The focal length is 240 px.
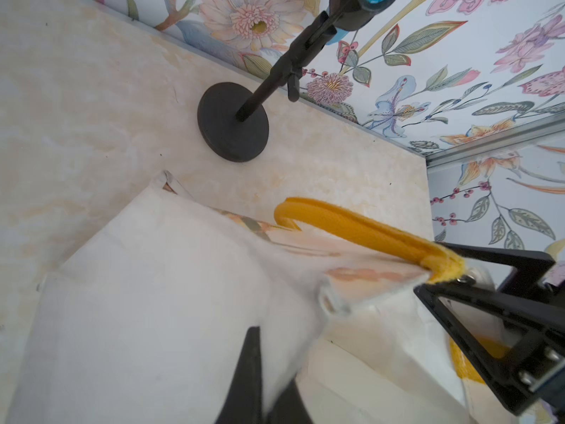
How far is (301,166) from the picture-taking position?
0.42m

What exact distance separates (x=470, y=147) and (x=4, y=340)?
0.91 metres

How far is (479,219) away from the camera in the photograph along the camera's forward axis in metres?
0.66

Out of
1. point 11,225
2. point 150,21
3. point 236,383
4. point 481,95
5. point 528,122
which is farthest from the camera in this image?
point 528,122

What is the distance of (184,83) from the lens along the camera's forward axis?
313mm

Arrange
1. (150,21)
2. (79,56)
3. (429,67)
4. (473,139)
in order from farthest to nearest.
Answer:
1. (473,139)
2. (429,67)
3. (150,21)
4. (79,56)

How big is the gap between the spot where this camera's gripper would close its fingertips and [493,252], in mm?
209

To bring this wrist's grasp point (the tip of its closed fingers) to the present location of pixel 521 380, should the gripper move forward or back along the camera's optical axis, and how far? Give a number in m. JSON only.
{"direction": "forward", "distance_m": 0.050}

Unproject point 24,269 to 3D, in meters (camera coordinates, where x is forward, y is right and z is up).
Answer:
(0.202, -0.239, -0.050)

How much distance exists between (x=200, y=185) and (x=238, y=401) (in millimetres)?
279

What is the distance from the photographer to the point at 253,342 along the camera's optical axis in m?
0.08

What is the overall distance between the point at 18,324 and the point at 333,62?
486 millimetres

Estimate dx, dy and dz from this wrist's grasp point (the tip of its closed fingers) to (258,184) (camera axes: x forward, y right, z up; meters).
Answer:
(0.268, -0.031, 0.088)

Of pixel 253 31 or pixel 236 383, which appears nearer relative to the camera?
pixel 236 383

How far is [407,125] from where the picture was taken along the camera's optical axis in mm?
572

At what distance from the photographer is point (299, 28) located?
1.068 ft

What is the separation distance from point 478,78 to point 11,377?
710 millimetres

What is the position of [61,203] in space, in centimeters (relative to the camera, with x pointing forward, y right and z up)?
(22.3, -22.4, 0.8)

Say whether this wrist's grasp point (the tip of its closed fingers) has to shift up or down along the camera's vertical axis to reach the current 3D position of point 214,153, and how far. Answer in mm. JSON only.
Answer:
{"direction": "up", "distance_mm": 125}

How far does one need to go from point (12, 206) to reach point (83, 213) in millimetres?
53

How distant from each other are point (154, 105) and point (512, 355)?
1.261ft

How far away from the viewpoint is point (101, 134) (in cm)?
25.0

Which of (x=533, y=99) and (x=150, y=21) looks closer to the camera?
(x=150, y=21)

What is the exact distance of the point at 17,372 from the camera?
0.630 ft

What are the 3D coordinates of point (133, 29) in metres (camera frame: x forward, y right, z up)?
(0.282, -0.189, 0.216)

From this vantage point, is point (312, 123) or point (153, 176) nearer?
point (153, 176)

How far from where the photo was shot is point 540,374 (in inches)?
5.54
